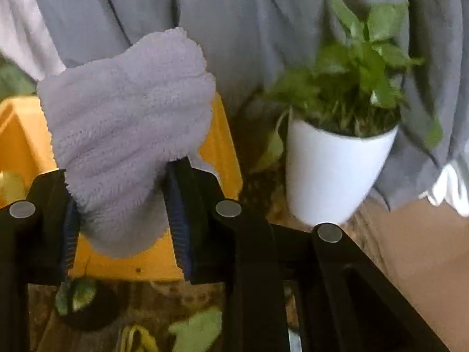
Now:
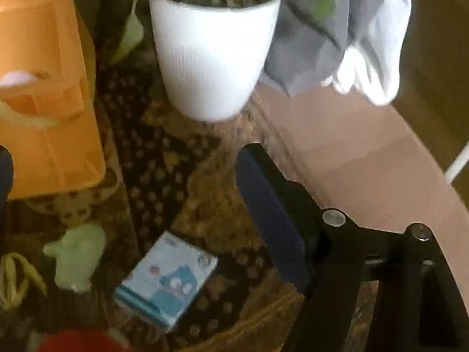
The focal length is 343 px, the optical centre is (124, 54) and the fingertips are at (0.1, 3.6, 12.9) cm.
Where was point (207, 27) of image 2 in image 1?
[334, 148]
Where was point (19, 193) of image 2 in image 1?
[147, 275]
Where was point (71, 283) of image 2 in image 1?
out of view
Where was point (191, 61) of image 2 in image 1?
[315, 176]
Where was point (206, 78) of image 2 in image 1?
[325, 191]
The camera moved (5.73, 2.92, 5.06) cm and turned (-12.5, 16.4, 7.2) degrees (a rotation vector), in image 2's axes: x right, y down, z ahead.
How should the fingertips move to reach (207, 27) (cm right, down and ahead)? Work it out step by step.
Same point in image 1: (334, 148)
Lens distortion: too large to triangulate
Estimated depth ≈ 30.0 cm
Right of the camera ≈ 7.4 cm
Down from the camera ≈ -2.5 cm
Offset = (right, down, depth) − fingertips = (7.4, -2.5, 30.0) − (0.1, 3.6, 12.9) = (7.3, -6.1, 17.1) cm
Is that point where the fingertips would close? no
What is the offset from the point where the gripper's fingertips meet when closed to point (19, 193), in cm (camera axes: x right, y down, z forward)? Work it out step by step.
Same point in image 1: (147, 275)
Lens distortion: too large to triangulate
Estimated depth ≈ 30.8 cm
Right of the camera ≈ -10.4 cm
Down from the camera ≈ 13.7 cm
Offset = (right, down, depth) − fingertips = (-10.4, 13.7, 30.8) − (0.1, 3.6, 12.9) = (-10.5, 10.1, 17.9) cm
Is that point where the fingertips would close? no
